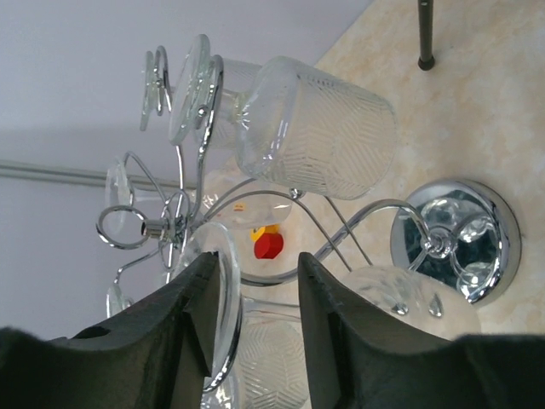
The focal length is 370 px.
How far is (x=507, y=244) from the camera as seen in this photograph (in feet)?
1.161

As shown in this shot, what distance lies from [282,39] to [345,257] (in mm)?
373

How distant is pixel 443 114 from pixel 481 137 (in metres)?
0.059

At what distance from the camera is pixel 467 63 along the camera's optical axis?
424mm

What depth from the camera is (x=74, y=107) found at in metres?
0.702

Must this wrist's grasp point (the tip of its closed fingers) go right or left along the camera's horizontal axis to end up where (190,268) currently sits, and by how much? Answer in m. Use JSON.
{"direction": "left", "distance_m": 0.020}

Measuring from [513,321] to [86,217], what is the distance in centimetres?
88.6

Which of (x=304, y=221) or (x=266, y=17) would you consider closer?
(x=266, y=17)

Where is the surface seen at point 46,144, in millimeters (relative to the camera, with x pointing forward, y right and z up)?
(795, -496, 132)

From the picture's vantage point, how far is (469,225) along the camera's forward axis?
382mm

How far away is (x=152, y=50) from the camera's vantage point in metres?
0.600

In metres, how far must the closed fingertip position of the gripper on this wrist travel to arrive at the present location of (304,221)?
0.515

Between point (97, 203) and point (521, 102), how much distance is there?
897mm

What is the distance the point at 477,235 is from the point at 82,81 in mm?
658

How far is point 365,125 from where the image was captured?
19.9 cm

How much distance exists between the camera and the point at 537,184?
0.350m

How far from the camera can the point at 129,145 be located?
0.842 m

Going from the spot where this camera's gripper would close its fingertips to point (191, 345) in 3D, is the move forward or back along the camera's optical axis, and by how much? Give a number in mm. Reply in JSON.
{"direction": "back", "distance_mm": 58}

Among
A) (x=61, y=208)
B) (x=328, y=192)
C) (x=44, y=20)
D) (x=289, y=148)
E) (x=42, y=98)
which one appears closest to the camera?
(x=289, y=148)

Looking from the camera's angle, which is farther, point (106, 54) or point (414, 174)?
point (106, 54)

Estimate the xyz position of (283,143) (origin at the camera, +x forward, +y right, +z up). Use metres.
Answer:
(0.189, 0.005, 0.031)

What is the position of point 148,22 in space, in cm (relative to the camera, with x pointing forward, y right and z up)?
(55.3, -18.8, 27.5)

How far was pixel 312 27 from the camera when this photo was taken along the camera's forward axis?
1.972ft

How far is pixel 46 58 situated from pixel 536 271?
2.379ft

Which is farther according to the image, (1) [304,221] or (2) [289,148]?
(1) [304,221]

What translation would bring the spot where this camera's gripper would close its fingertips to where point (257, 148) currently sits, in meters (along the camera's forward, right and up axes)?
(0.042, -0.001, 0.050)

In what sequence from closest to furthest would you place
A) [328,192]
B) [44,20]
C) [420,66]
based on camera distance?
[328,192]
[420,66]
[44,20]
